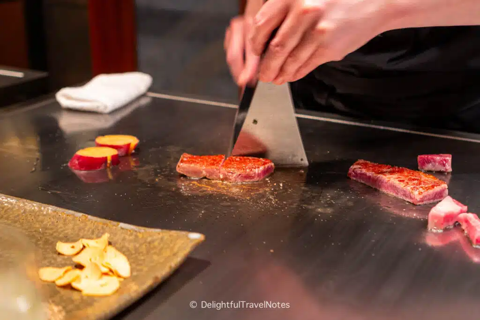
Operator: How far would I have to move to get from the sweet potato slice at (94, 159) to the white folded towel at (105, 92) in a straight line?
(A) 97.0 cm (B) 197.2 cm (C) 23.5 cm (D) 47.7 cm
Robot: C
Operator: What is the distance between the camera and the white folded towel?
(A) 57.7 cm (B) 209.5 cm (C) 109.9 cm
Robot: C
Operator: Guess how far the raw beef piece at (400, 182) is from the lens.
(A) 126.2 cm (B) 194.1 cm (C) 298.5 cm (D) 82.1 cm
Robot: D
Operator: Could you work out the distance between the raw beef piece at (400, 182) and the point at (242, 26)?
(A) 15.9 cm (B) 28.5 cm (C) 8.9 cm (D) 51.1 cm
Robot: B
